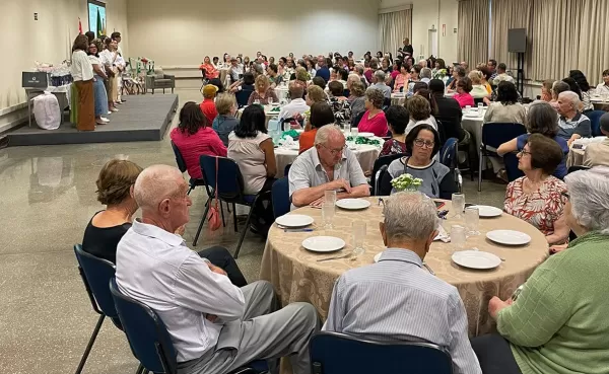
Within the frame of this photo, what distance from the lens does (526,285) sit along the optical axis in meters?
2.13

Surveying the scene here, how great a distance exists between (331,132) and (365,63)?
43.6ft

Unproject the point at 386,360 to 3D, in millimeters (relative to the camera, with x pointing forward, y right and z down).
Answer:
(1868, 252, 535)

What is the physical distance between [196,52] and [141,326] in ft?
85.0

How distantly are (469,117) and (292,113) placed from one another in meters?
2.40

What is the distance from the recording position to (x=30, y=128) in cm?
1123

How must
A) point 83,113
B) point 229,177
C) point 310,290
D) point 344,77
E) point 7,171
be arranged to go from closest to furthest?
point 310,290 < point 229,177 < point 7,171 < point 83,113 < point 344,77

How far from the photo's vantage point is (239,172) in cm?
504

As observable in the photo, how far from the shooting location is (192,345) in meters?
2.30

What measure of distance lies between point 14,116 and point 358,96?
6.97 meters

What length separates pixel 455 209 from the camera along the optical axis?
330 cm

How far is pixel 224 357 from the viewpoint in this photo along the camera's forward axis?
2.43m

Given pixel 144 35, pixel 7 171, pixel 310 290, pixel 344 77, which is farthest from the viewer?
pixel 144 35

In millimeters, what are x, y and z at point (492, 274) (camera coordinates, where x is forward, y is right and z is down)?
(2572, 798, 370)

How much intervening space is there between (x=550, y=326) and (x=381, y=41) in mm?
26033

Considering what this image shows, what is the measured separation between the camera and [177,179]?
7.84 ft

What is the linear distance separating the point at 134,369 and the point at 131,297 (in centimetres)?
133

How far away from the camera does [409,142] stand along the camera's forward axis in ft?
13.3

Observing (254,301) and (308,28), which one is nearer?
(254,301)

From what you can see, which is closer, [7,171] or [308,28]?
[7,171]

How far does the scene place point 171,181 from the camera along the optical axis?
2375 millimetres

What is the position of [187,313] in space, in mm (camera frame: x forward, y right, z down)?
(2258, -436, 472)

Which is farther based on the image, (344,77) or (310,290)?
(344,77)
